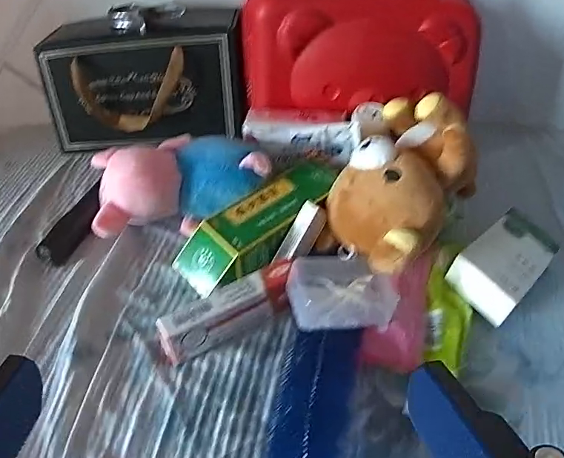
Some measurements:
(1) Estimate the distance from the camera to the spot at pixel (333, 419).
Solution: 0.35 metres
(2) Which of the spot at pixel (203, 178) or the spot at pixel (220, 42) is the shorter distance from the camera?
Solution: the spot at pixel (203, 178)
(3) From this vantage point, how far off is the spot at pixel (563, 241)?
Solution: 0.51 metres
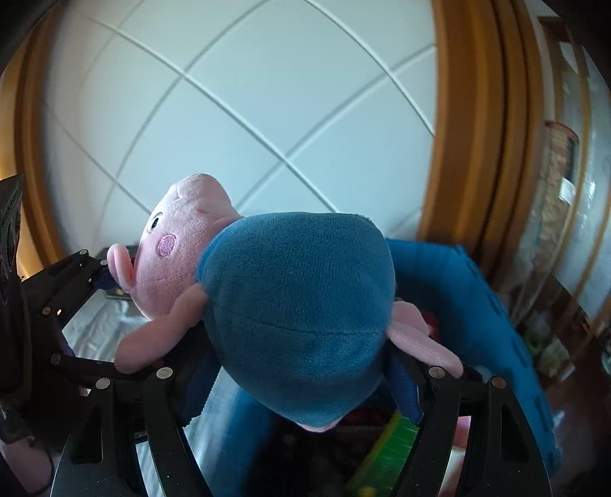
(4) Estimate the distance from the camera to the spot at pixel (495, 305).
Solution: 0.28 metres
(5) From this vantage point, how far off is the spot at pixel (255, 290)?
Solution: 0.08 metres
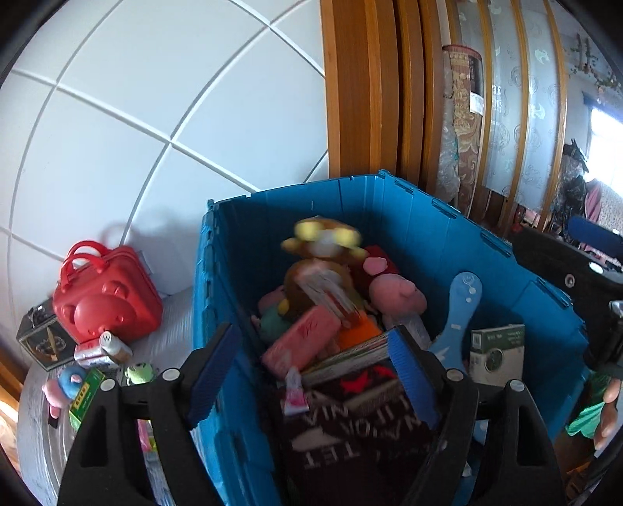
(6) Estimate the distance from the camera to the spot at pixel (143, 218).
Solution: 0.54 metres
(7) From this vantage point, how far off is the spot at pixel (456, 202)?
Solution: 0.97 metres
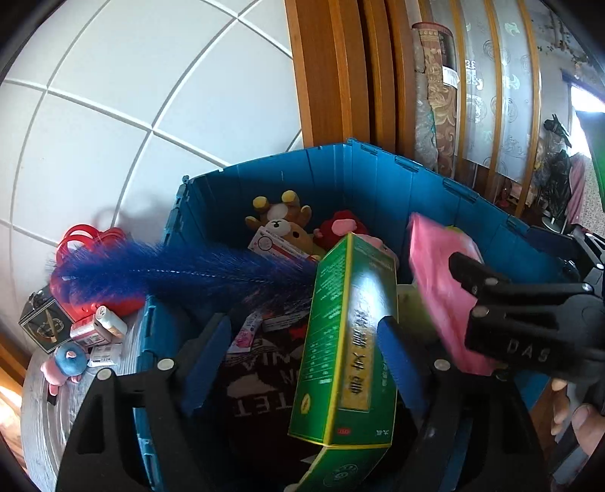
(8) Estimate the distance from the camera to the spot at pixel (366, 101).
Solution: 0.63 metres
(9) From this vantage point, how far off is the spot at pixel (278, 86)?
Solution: 0.61 metres
